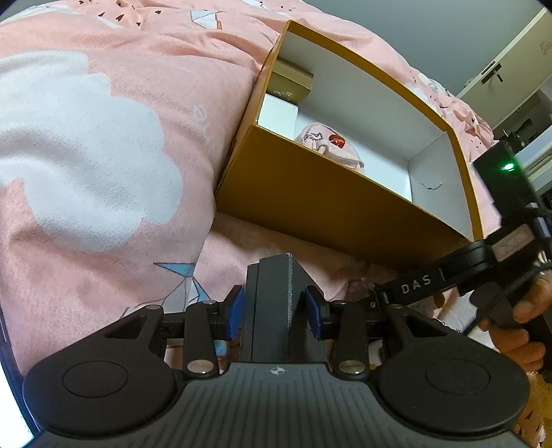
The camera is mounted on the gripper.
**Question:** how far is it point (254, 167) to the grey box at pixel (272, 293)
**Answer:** 84 millimeters

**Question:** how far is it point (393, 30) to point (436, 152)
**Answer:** 1757 millimeters

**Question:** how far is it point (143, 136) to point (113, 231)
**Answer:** 55 millimeters

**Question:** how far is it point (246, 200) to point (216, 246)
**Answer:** 45 millimeters

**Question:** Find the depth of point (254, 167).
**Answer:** 171 millimeters

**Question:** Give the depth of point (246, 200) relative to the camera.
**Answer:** 208 millimeters

